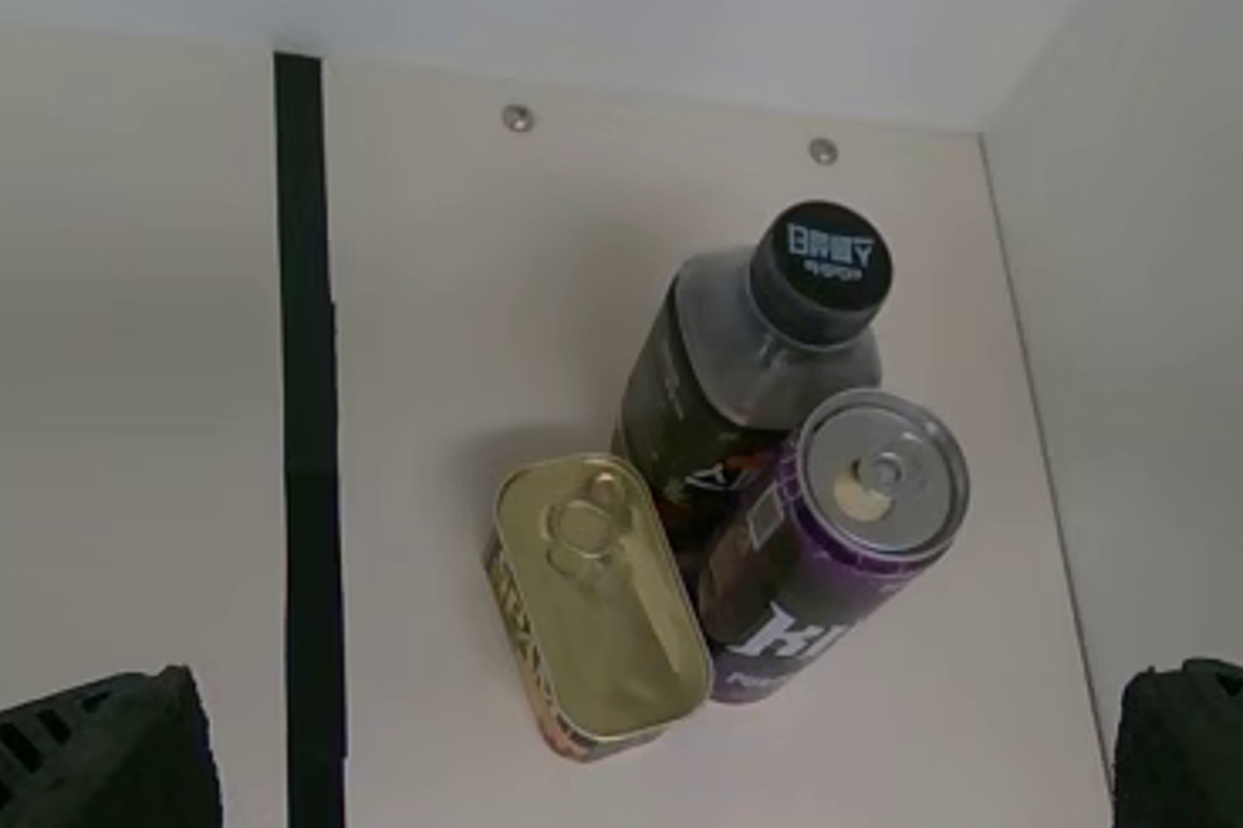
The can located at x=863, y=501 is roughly 5 cm across.
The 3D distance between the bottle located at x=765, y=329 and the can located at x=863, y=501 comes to 6 cm.
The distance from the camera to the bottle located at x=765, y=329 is 40 cm.
